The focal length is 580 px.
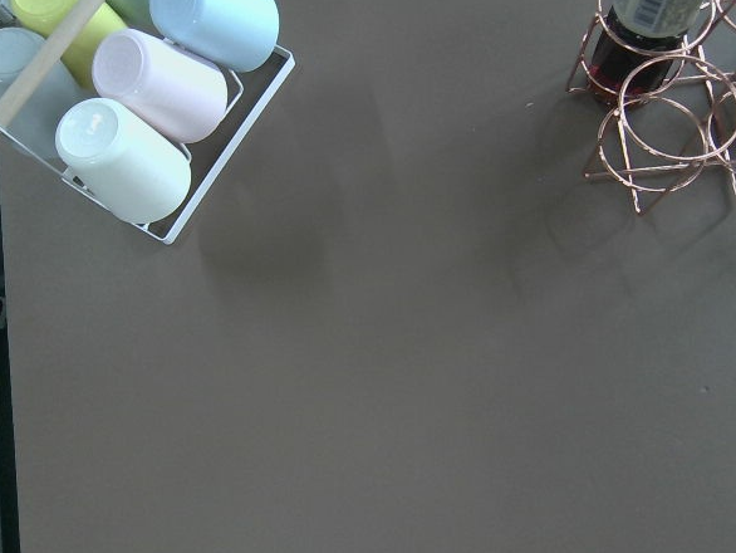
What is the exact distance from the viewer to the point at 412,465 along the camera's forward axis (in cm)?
48.7

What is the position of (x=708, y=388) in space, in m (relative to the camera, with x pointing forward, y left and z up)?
(0.479, -0.283, -0.093)

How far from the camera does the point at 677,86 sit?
55.2cm

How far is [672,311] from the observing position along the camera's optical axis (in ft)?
1.635

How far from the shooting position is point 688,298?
50.0cm

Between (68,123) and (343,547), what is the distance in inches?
15.21

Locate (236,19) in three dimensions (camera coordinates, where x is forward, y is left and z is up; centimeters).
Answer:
(46.4, 10.3, 20.2)

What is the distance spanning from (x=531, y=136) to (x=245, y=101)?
281 mm

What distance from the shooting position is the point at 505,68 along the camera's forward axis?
57.3cm

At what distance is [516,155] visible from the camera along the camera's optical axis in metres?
0.549

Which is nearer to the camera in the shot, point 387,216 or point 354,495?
point 354,495

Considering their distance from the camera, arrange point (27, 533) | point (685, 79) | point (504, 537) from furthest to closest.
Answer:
point (685, 79)
point (27, 533)
point (504, 537)

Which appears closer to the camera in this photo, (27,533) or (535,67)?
(27,533)

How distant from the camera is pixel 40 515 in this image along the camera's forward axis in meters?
0.506

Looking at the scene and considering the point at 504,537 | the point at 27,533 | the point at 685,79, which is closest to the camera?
the point at 504,537

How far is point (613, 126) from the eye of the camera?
546 mm

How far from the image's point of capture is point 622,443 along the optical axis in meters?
0.475

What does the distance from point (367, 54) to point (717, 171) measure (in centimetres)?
34.8

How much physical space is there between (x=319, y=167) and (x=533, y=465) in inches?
13.00

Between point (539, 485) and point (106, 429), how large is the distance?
0.378 m

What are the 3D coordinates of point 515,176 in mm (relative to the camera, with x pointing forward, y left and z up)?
(544, -137, 93)

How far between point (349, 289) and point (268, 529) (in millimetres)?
216

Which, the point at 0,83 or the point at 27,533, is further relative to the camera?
the point at 27,533
